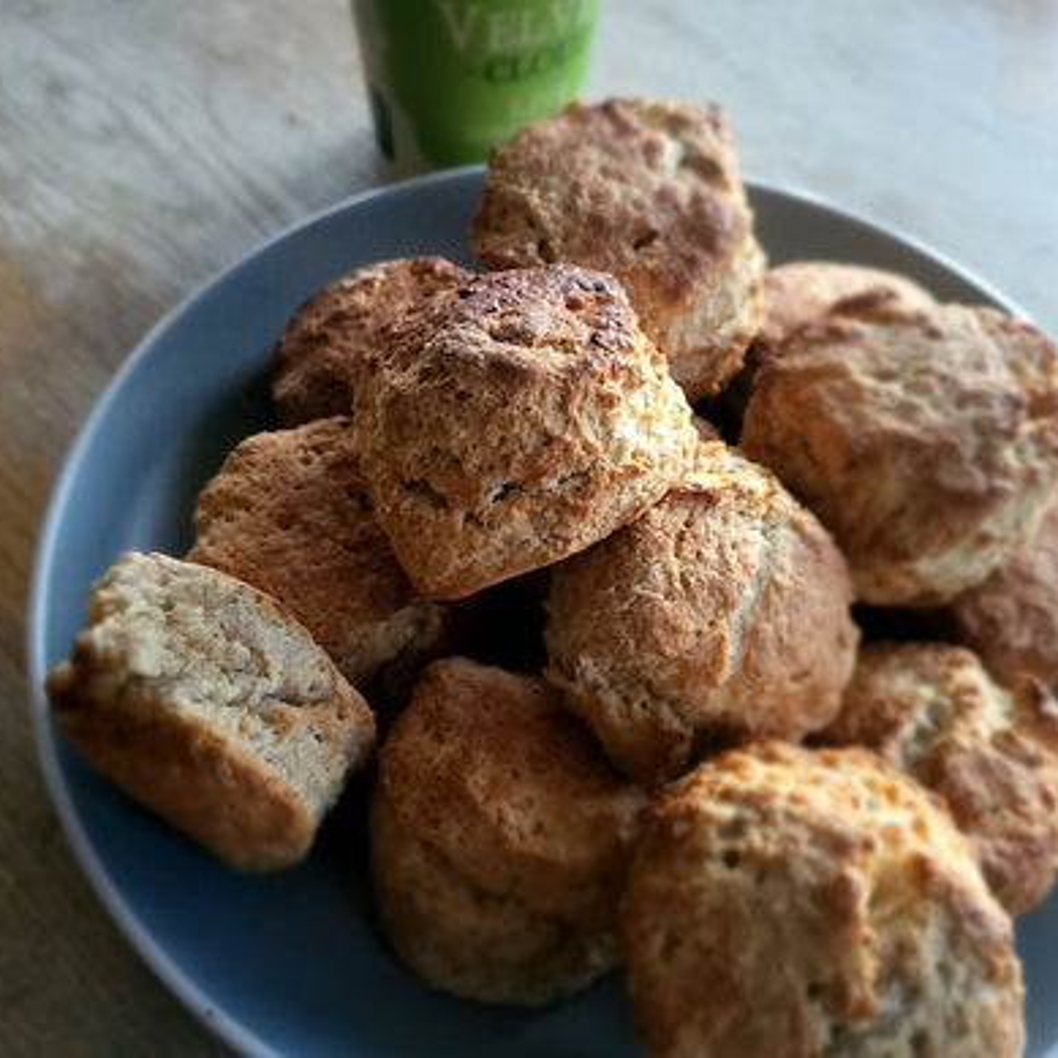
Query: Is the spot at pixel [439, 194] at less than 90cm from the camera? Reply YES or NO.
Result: YES
